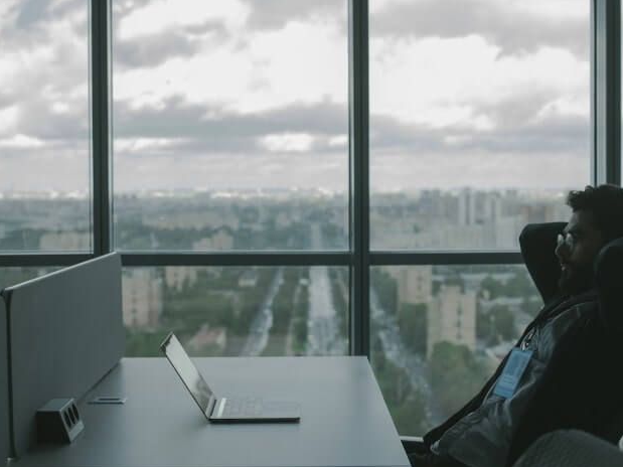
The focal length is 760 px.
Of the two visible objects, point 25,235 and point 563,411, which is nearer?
point 563,411

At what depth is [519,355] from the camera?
226cm

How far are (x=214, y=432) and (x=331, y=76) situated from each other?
2193mm

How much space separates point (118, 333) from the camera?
2.73m

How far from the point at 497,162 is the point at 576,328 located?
1.92 metres

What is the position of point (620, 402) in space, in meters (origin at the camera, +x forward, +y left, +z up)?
(1.85, -0.75, -0.41)

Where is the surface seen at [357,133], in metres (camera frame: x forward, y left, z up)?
(3.65, -0.22, 0.48)

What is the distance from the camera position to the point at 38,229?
3694 millimetres

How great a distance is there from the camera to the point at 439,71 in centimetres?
376

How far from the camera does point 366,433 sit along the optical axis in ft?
6.27

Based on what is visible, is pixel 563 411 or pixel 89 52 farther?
pixel 89 52

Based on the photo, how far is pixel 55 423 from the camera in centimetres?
186

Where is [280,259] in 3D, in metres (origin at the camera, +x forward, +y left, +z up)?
(3.68, 0.15, -0.12)

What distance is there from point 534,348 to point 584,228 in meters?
0.39

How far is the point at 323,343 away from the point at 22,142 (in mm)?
1774

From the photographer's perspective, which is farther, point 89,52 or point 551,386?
point 89,52

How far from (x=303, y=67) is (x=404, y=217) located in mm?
881

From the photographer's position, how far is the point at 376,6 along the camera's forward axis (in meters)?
3.69

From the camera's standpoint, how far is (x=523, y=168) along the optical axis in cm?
378

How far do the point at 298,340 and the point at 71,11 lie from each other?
6.35ft

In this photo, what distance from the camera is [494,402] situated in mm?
2185
